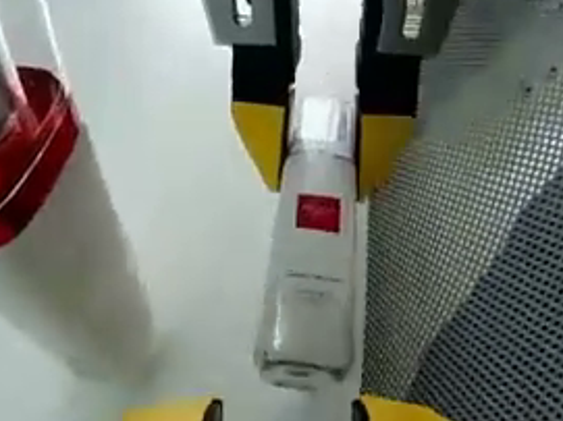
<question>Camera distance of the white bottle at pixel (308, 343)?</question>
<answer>approximately 12 centimeters</answer>
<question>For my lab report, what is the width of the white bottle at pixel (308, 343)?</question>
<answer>approximately 3 centimeters</answer>
